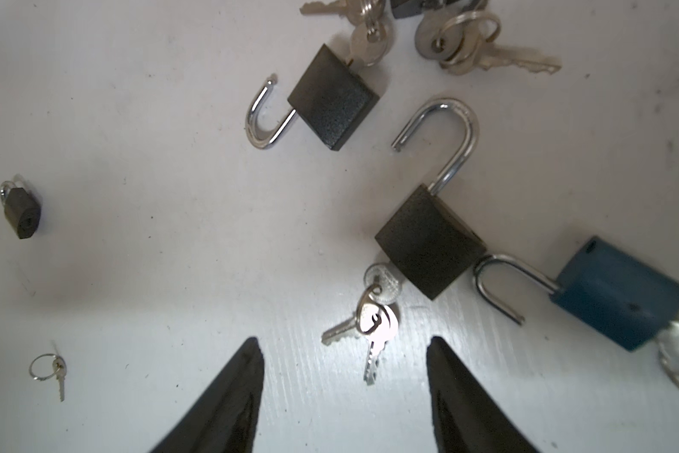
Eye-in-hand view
Question: Counting sideways only, which of the blue padlock at (618, 294) or the small shut padlock at (21, 209) sits farther from the left side of the frame?
Answer: the blue padlock

Question: If the camera were centred on the small shut padlock at (21, 209) and should pan to centre the blue padlock at (618, 294), which pan direction would be an error, left or right?
Answer: left

Question: Which is safer from a crop that removes the bottom part of the photo, the small shut padlock at (21, 209) or the blue padlock at (618, 294)?
Answer: the small shut padlock

Question: If the gripper traveled in a straight line from the camera to each object, which trip would be longer, the black padlock at (428, 245) or the small shut padlock at (21, 209)?
Answer: the small shut padlock

Question: If I tell someone to run a cable straight from the camera to one object, which needs more cable, the blue padlock at (618, 294) or the small shut padlock at (21, 209)?
Answer: the small shut padlock

